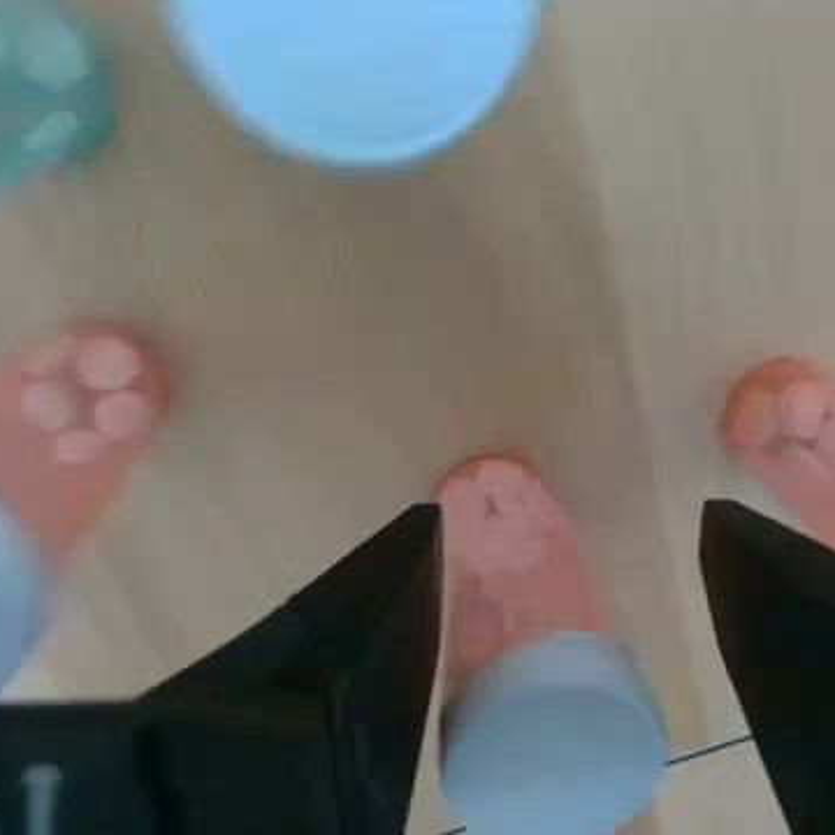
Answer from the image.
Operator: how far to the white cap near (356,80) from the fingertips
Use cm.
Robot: 7.3
